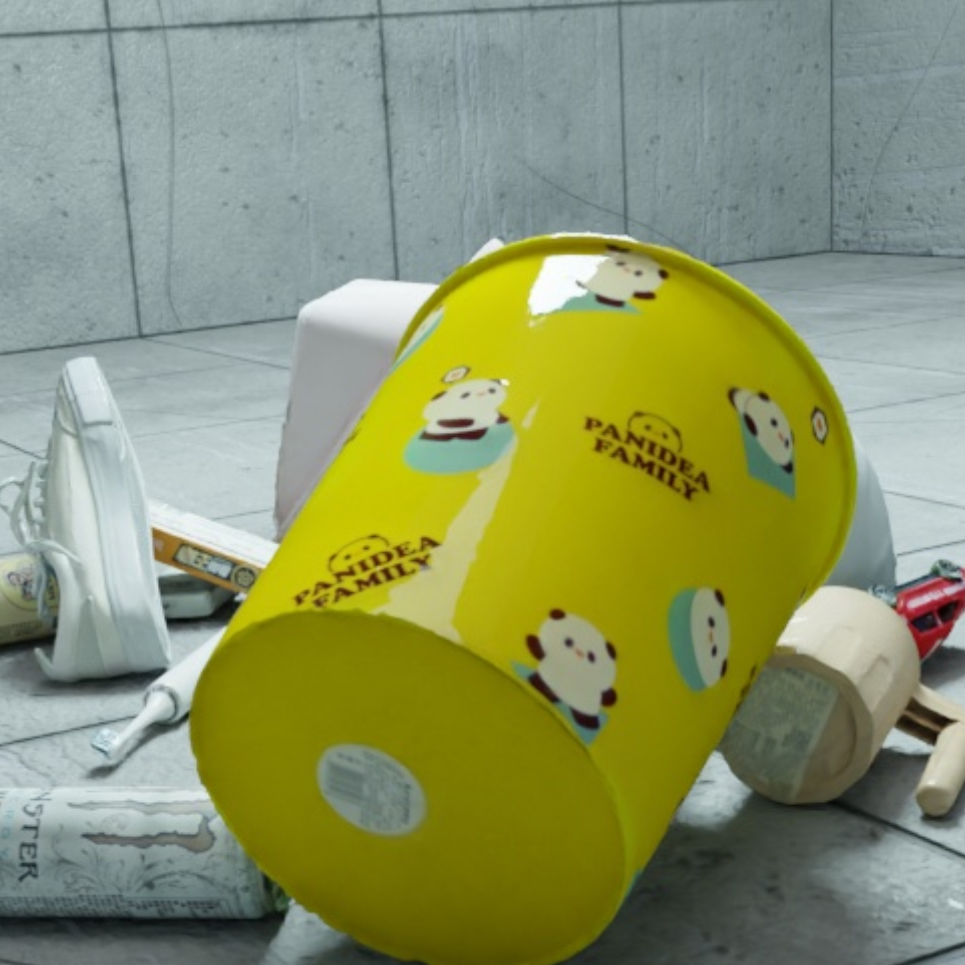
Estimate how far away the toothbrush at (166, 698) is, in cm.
110.4
